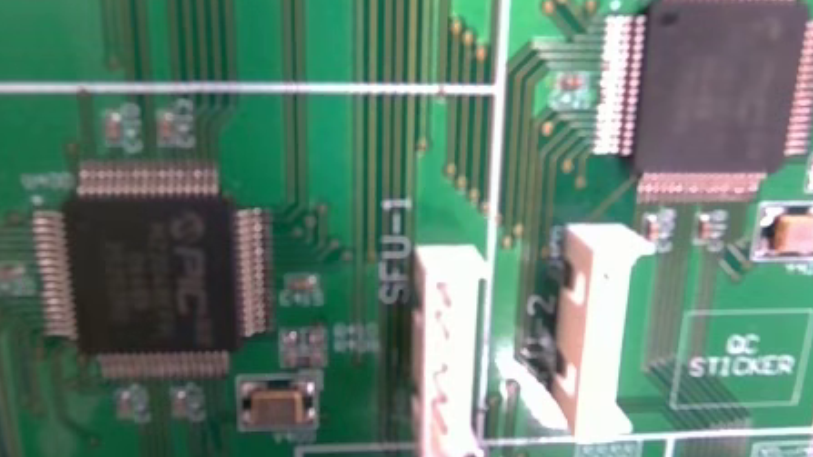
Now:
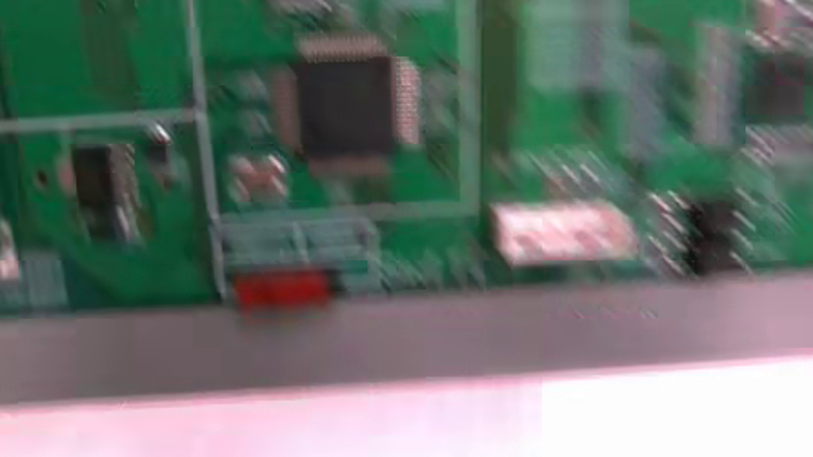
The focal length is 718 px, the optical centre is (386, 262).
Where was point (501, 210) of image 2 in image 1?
out of view
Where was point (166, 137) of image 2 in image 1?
out of view
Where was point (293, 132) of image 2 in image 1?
out of view
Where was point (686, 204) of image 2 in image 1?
out of view
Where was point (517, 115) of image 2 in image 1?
out of view
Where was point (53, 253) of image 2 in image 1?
out of view
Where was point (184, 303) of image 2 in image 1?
out of view
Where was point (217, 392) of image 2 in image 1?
out of view
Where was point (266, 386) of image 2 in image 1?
out of view
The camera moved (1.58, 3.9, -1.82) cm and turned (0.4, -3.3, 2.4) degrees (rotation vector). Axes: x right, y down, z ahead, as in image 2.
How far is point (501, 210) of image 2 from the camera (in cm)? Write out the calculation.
Match in image 1: out of view, so can't triangulate
Depth ≈ 7.3 cm
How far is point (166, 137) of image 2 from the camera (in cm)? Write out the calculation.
Match in image 1: out of view, so can't triangulate
Depth ≈ 7.0 cm
